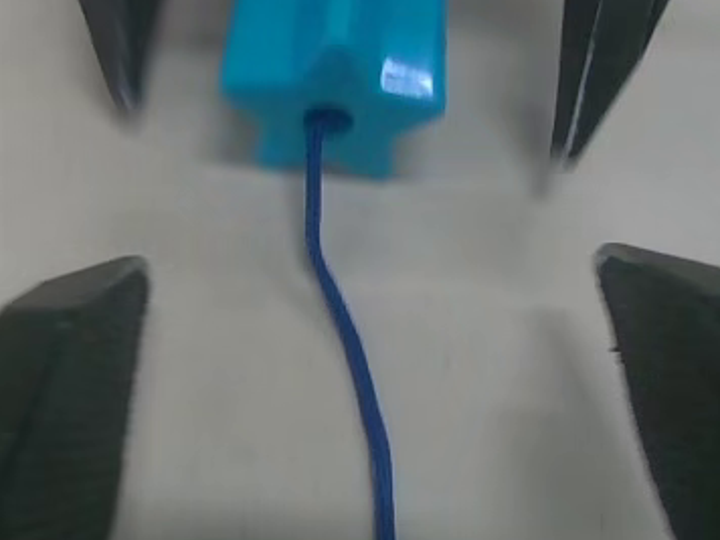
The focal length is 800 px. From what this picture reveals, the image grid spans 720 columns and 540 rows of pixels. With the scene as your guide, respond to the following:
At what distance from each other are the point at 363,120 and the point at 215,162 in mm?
29

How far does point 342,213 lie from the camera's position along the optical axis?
5.40 inches

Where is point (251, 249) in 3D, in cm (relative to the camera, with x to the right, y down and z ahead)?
(-1.8, -0.3, 13.2)

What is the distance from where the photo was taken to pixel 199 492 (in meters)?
0.112

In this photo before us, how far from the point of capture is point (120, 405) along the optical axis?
87mm

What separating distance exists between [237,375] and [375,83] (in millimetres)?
49

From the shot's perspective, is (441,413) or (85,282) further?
(441,413)

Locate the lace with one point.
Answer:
(361, 379)

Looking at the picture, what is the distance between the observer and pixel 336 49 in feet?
0.380

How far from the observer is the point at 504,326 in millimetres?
129

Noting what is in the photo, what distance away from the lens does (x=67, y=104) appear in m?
0.140

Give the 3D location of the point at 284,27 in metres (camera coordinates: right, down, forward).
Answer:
(-0.013, -0.040, 0.128)

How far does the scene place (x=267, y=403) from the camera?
0.120 meters

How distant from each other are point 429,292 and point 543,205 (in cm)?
2.8

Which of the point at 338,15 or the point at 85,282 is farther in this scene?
the point at 338,15

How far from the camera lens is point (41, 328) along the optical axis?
0.072m

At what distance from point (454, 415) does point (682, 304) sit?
0.046 meters

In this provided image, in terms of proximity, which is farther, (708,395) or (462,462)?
(462,462)
